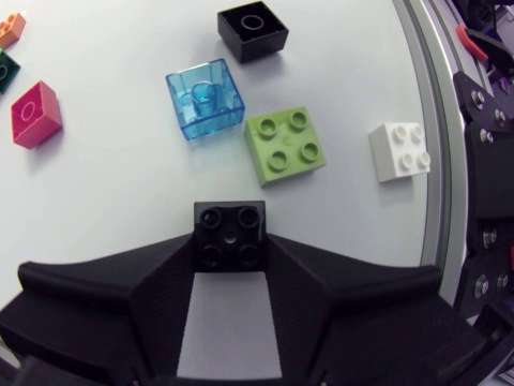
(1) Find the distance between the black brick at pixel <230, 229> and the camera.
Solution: The black brick at pixel <230, 229> sits about 10 cm away.
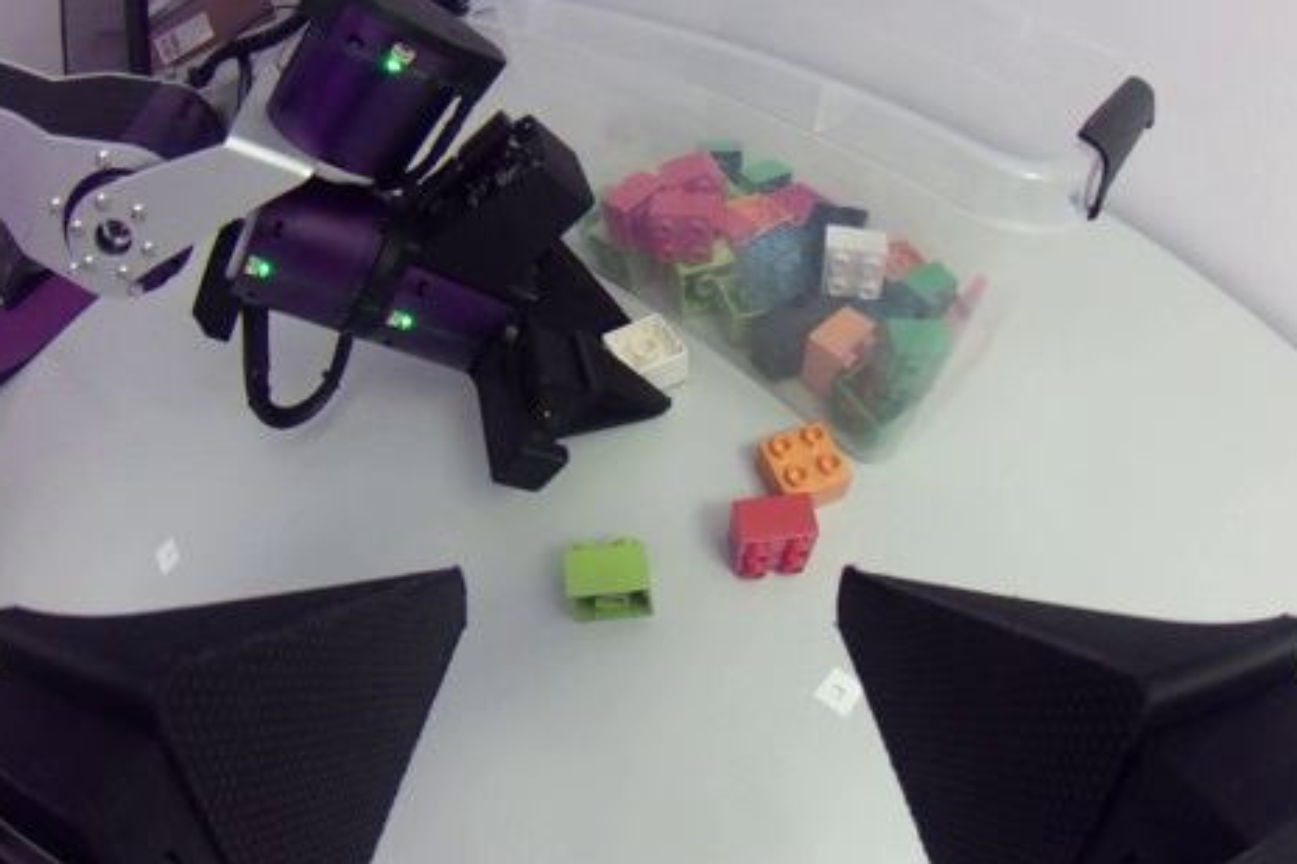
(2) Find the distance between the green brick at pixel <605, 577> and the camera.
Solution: The green brick at pixel <605, 577> sits about 23 cm away.
